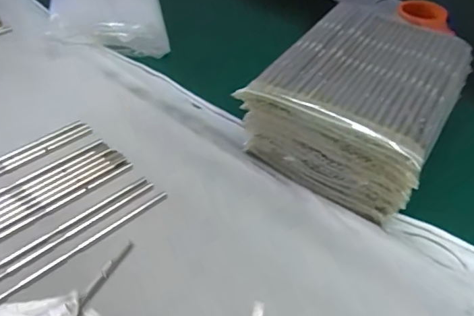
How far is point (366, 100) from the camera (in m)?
0.49
